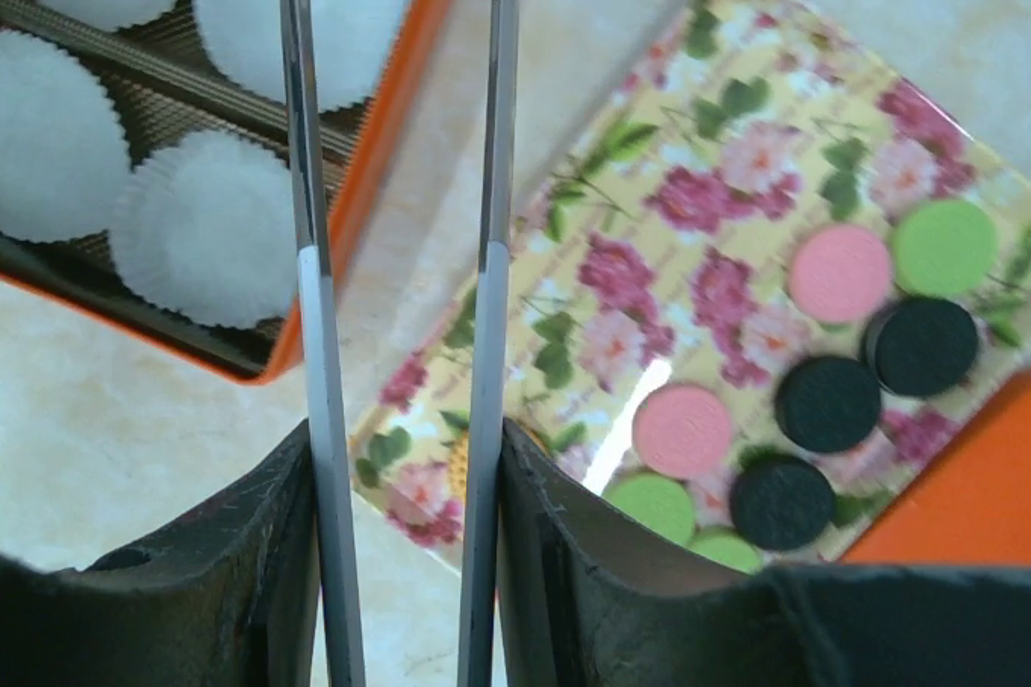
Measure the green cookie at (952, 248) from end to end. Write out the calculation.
Physical size ≈ 4.6 cm
Edge pixels: (890, 248), (998, 248)
Size in the image = 998 − 890 = 108 px
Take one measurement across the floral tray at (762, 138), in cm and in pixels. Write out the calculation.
Physical size ≈ 21.7 cm
Edge pixels: (576, 142), (941, 447)
Size in the image = √((941 − 576)² + (447 − 142)²) = 476 px
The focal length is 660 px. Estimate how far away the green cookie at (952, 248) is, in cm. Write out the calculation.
Depth = focal length × physical size / size in the image = 660 × 4.6 / 108 = 28.1 cm
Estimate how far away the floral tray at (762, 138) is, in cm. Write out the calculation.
Depth = focal length × physical size / size in the image = 660 × 21.7 / 476 = 30.1 cm
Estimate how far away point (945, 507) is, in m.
0.312
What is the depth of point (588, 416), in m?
0.314
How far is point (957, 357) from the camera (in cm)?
28.8
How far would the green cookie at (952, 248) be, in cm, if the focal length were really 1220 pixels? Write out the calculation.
Depth = focal length × physical size / size in the image = 1220 × 4.6 / 108 = 52.0 cm
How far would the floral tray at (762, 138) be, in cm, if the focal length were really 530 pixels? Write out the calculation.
Depth = focal length × physical size / size in the image = 530 × 21.7 / 476 = 24.2 cm
